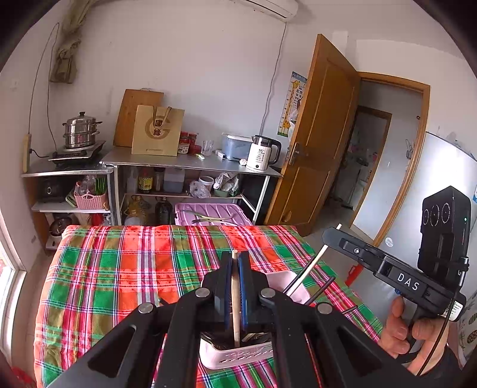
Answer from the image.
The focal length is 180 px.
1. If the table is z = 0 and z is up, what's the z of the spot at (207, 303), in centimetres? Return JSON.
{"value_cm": 25.5}
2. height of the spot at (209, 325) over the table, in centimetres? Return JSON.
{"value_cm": 25.4}
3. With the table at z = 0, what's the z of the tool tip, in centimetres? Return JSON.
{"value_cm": 23.8}
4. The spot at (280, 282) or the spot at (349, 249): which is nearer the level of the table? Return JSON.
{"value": "spot at (280, 282)"}
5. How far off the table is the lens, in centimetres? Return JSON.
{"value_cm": 32.8}
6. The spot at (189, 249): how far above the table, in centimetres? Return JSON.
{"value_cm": 0.0}
